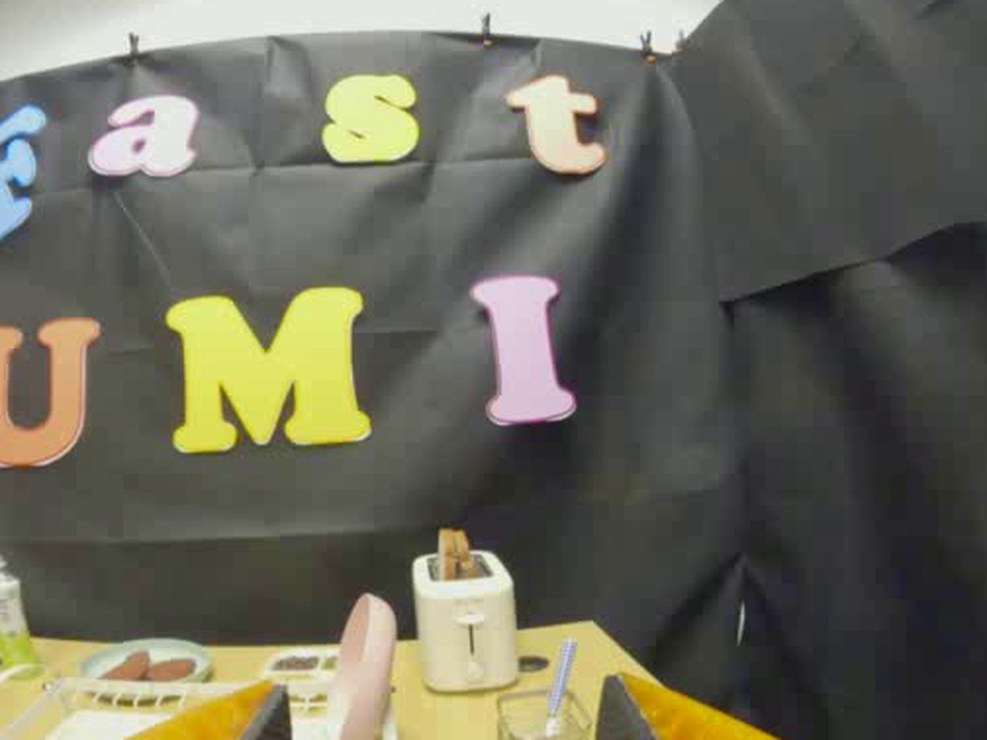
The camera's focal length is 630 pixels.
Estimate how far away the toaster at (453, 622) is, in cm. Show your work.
Real span ~ 11.8 cm
Endpoints: (418, 626), (514, 616)
Span in the image = sqrt((514 - 418)**2 + (626 - 616)**2) = 97 px
Distance from the camera = focal length * real span / span in the image = 630 * 11.8 / 97 = 76.6 cm
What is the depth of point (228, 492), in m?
1.04
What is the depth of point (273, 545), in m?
1.05
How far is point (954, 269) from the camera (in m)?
0.59
